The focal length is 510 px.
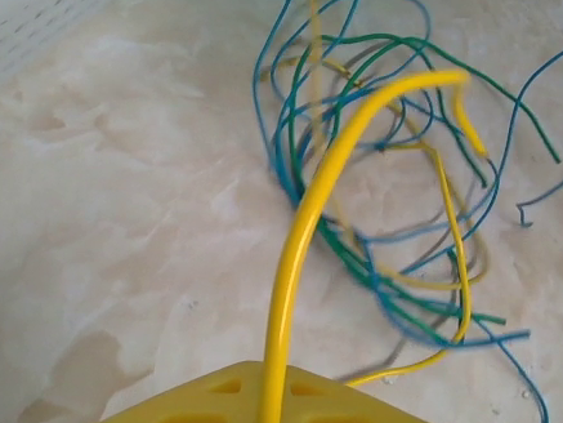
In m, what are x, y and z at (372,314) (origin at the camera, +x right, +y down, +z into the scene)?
(0.042, 0.047, 0.236)

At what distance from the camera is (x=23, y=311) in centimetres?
17.7

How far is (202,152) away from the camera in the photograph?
0.780 feet

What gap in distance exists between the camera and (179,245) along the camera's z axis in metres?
0.212

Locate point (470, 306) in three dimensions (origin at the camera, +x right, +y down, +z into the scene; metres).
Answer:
(0.097, 0.048, 0.263)

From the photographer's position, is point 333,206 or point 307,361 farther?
point 333,206

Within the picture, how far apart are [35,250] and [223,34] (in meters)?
0.157

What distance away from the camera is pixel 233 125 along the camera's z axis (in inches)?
9.94

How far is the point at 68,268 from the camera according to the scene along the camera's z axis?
18.9 centimetres

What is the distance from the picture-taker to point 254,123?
0.259m

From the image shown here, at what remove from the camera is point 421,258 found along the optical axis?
0.865 ft

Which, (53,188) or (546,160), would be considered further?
(546,160)

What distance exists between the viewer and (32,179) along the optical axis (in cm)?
19.9

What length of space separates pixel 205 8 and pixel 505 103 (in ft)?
0.718

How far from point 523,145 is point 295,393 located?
31.9 cm

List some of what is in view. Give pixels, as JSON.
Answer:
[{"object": "yellow cable", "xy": [303, 226]}]

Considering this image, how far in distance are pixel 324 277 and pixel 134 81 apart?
12.9 centimetres

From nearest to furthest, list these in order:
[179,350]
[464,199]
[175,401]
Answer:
[175,401] → [179,350] → [464,199]
